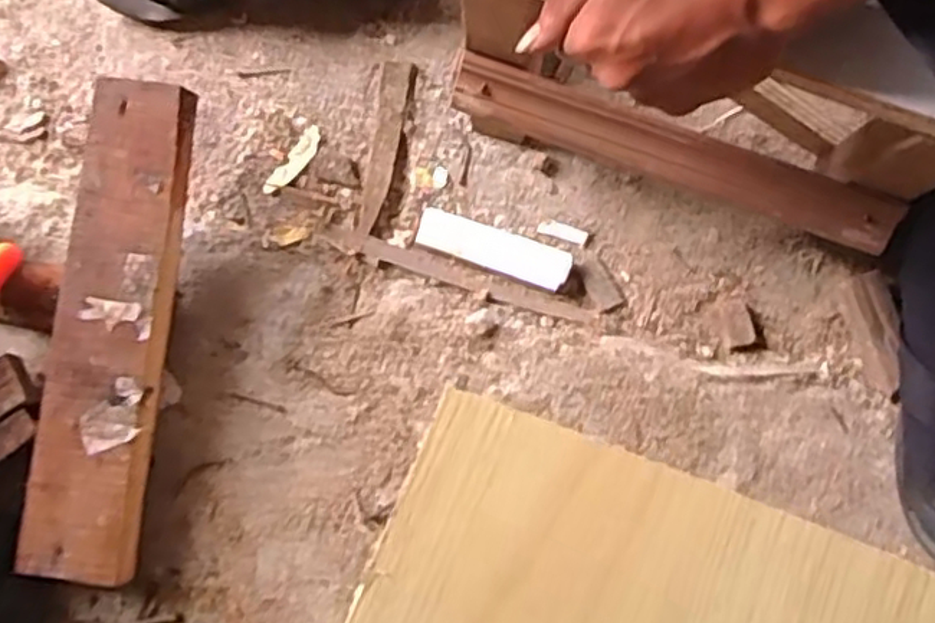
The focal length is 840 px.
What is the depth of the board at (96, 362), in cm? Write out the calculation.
Endpoints: (145, 82), (74, 584)
True span ≈ 32.0 cm
Span in the image = √((145 − 74)² + (584 − 82)²) = 507 px
Depth = focal length × true span ÷ span in the image = 840 × 32.0 ÷ 507 = 53.0 cm
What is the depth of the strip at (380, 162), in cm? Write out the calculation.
Endpoints: (398, 61), (364, 238)
True span ≈ 13.5 cm
Span in the image = √((398 − 364)² + (238 − 61)²) = 180 px
Depth = focal length × true span ÷ span in the image = 840 × 13.5 ÷ 180 = 63.0 cm
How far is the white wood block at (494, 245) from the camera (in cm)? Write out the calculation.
Endpoints: (419, 221), (570, 275)
True span ≈ 11.5 cm
Span in the image = √((570 − 419)² + (275 − 221)²) = 160 px
Depth = focal length × true span ÷ span in the image = 840 × 11.5 ÷ 160 = 60.4 cm
